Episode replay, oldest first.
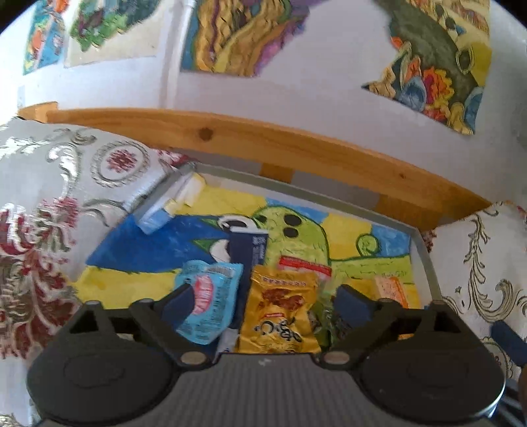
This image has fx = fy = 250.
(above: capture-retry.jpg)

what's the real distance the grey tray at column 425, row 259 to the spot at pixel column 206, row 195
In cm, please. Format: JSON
{"value_cm": 31.5}
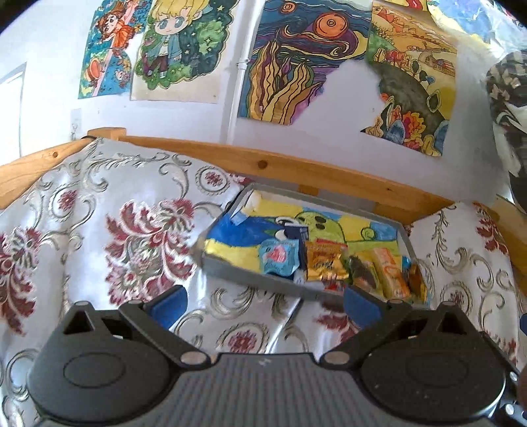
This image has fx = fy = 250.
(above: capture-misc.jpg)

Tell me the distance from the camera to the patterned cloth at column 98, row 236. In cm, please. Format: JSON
{"value_cm": 28.1}
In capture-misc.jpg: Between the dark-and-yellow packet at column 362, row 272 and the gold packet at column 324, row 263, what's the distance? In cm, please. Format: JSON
{"value_cm": 6.2}
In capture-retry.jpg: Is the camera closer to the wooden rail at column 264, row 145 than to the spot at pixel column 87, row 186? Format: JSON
{"value": false}
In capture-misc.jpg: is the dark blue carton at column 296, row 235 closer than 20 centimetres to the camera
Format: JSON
{"value": false}
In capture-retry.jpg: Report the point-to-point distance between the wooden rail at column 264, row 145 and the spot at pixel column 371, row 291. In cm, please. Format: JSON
{"value_cm": 22.8}
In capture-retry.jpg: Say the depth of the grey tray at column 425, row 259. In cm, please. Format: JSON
{"value_cm": 27.4}
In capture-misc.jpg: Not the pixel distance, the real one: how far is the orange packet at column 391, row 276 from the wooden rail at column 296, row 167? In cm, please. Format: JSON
{"value_cm": 29.3}
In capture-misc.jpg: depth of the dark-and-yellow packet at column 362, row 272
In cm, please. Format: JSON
{"value_cm": 34.7}
